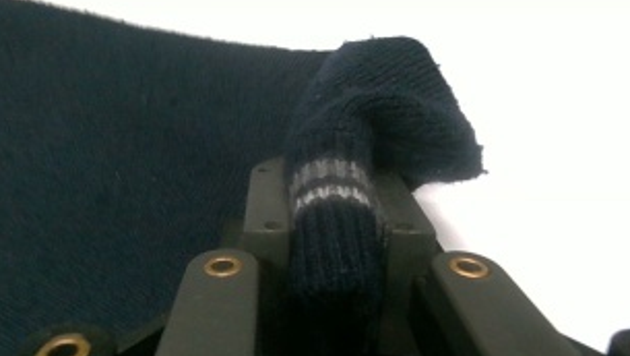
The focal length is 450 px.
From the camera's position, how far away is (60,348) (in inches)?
2.32

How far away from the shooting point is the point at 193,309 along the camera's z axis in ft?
0.21

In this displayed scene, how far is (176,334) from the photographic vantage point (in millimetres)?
59

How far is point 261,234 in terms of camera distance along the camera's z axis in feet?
0.27

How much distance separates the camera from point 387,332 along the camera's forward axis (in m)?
0.09
